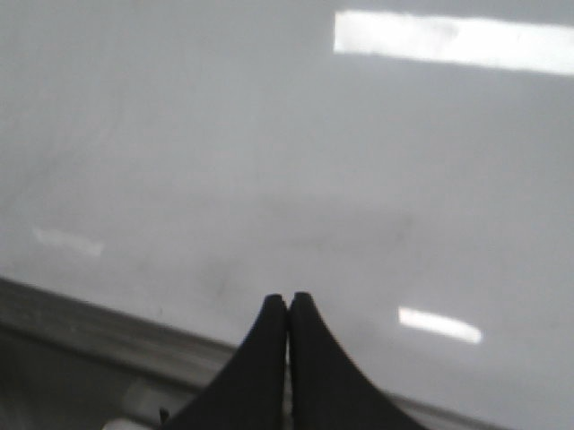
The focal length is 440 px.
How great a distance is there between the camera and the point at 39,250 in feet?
0.68

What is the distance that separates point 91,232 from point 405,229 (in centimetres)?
14.2

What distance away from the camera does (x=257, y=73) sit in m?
0.20

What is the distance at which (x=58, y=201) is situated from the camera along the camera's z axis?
0.692 feet

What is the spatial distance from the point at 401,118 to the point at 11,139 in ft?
0.62

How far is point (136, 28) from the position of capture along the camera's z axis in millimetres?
217

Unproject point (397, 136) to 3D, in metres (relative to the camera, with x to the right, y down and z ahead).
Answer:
(0.046, -0.030, 0.189)

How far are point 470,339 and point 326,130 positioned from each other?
10.3 cm

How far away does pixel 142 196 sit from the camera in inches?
8.03

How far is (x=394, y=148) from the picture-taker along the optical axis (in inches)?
7.41

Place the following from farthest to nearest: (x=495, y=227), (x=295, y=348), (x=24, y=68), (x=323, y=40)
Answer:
1. (x=24, y=68)
2. (x=323, y=40)
3. (x=495, y=227)
4. (x=295, y=348)

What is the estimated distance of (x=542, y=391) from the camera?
0.541ft

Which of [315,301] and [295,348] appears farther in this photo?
[315,301]

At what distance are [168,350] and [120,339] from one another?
0.02 metres

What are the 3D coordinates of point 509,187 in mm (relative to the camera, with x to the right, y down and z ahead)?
(88, -7, 178)

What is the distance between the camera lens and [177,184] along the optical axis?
20.2cm

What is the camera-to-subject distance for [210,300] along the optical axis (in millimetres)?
191

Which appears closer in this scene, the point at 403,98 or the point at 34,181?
the point at 403,98

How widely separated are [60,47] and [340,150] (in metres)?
0.15

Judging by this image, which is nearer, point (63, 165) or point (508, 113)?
point (508, 113)

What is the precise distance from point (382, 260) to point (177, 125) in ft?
0.37

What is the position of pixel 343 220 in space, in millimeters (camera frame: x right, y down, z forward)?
(22, 6, 187)

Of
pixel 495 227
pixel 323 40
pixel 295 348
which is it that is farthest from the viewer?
pixel 323 40
